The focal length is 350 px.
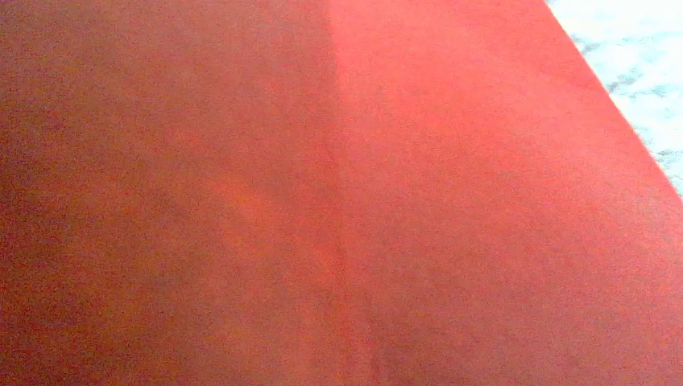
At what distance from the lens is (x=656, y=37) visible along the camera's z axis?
135 millimetres

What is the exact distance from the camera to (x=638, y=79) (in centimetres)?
14.0

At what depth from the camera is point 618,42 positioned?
143mm

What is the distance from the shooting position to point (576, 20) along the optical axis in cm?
15.2

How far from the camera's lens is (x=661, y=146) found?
0.139 metres

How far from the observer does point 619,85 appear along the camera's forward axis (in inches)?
5.71
